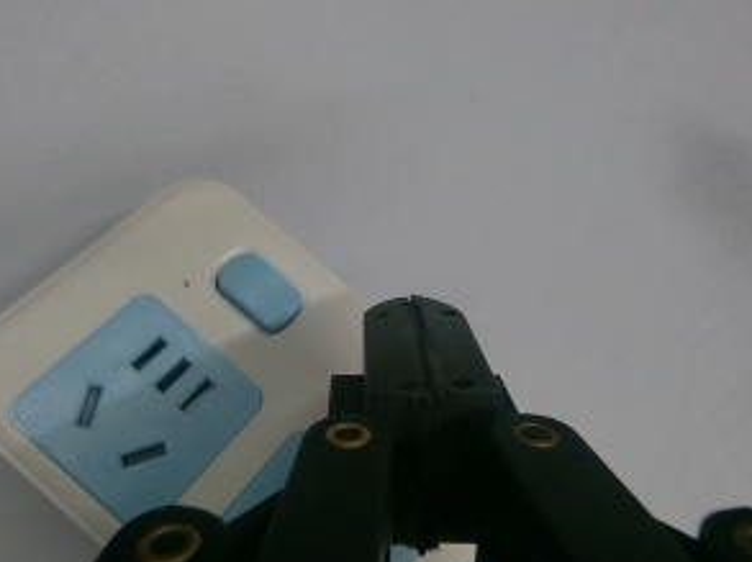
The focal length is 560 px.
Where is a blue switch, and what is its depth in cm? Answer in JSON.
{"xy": [255, 288], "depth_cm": 12.0}
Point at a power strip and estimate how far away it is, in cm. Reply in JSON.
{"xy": [142, 381], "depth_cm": 10.7}
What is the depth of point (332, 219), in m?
0.167
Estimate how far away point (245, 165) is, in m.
0.166
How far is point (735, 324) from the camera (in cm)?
19.5
